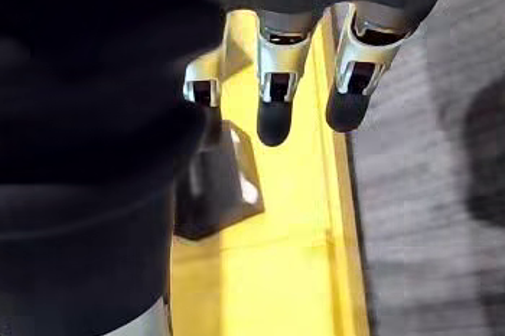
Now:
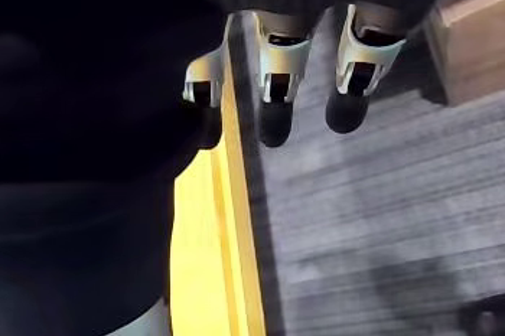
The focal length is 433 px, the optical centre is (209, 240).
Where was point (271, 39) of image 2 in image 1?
on the gripper
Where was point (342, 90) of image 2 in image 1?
on the gripper
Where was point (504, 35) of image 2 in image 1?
out of view
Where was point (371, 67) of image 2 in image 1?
on the gripper
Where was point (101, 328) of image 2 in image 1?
on the gripper
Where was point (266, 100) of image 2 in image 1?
on the gripper
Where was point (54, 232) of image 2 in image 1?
on the gripper
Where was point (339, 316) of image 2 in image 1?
out of view
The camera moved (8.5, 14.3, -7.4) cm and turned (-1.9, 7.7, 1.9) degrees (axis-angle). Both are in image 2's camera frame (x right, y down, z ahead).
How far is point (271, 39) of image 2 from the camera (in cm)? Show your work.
Match in image 1: it moves with the camera, so can't triangulate
Depth ~ 13.5 cm
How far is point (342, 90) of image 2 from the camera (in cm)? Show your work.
Match in image 1: it moves with the camera, so can't triangulate
Depth ~ 15.5 cm
